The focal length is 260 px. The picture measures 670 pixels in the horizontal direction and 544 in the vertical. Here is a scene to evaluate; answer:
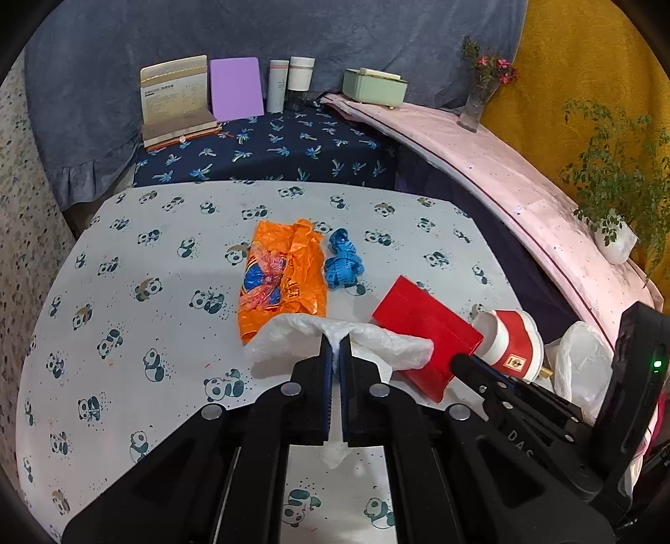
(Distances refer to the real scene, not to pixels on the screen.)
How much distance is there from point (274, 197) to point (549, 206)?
707 mm

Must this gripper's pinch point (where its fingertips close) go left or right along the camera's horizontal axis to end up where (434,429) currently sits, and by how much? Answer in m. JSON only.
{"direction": "right", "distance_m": 0.031}

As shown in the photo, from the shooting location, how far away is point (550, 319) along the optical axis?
47.2 centimetres

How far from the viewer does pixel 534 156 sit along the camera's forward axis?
0.784 m

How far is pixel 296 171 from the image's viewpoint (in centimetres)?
56.8

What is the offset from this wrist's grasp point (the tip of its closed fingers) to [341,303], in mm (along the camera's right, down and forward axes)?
(6, -3, 127)

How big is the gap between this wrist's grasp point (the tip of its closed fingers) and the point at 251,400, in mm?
109

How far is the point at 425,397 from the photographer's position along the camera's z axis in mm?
203

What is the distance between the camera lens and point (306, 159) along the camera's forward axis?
56.1 centimetres

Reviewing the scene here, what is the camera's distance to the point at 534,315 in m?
0.524

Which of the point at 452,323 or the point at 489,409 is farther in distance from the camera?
the point at 452,323

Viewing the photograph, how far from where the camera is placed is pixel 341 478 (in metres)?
0.151

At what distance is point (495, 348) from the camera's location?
20.4 cm

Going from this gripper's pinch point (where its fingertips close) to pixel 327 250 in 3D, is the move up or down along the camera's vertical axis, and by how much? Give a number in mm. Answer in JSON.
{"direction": "up", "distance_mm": 59}

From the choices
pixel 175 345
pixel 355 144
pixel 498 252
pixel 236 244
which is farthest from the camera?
pixel 355 144

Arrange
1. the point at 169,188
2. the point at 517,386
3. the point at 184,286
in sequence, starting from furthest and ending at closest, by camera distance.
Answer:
the point at 169,188, the point at 184,286, the point at 517,386

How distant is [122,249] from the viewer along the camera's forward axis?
0.835ft

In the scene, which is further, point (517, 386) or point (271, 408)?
point (517, 386)

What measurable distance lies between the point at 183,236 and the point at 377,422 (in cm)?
31.2

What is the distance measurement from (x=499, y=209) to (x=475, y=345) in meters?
0.379

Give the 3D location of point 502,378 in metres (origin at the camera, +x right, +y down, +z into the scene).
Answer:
(0.115, 0.074, 0.140)

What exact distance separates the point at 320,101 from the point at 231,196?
2.245 feet

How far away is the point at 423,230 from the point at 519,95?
1.003m

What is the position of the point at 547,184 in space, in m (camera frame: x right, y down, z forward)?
(0.798, -0.328, 0.683)

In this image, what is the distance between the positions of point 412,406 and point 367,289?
0.677 ft

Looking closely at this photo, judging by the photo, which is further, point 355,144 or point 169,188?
point 355,144

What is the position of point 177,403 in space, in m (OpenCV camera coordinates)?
(-0.132, 0.110, 0.164)
